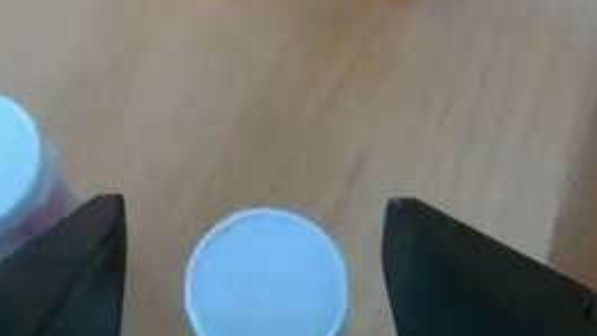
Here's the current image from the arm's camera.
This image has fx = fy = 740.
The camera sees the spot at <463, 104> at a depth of 0.199 m.
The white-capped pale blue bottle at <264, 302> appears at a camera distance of 0.119 m.
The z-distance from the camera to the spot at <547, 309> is 0.076 m.
